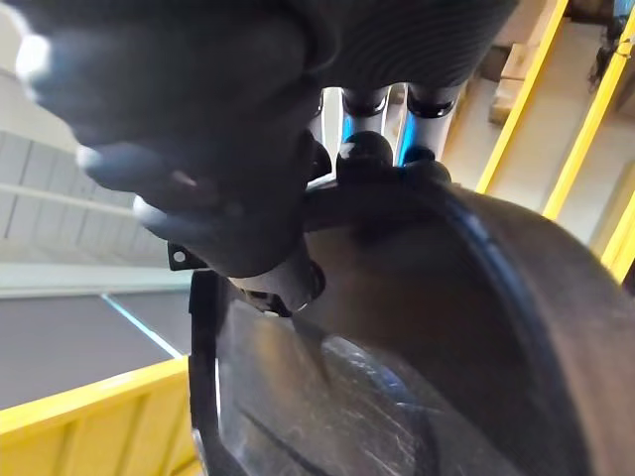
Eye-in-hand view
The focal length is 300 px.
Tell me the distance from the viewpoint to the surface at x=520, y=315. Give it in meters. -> ~0.07 meters
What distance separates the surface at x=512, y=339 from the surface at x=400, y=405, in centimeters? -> ~5 centimeters
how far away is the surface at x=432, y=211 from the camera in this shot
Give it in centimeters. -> ~9 centimeters
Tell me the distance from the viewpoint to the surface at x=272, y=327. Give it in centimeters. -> ~17 centimeters
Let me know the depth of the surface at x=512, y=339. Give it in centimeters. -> ~8 centimeters
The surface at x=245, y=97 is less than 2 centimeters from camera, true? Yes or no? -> no
